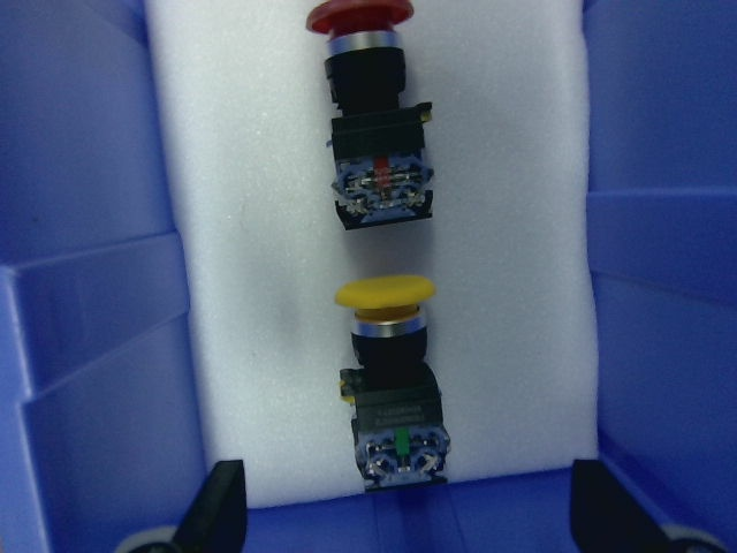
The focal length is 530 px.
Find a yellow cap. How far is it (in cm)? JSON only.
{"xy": [382, 293], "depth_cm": 17.4}
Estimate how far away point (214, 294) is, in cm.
21.0
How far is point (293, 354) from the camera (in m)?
0.21
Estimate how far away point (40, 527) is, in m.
0.13
